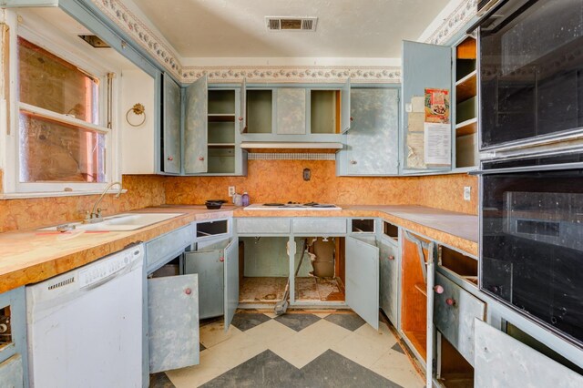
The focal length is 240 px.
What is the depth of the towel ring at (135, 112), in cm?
206.2
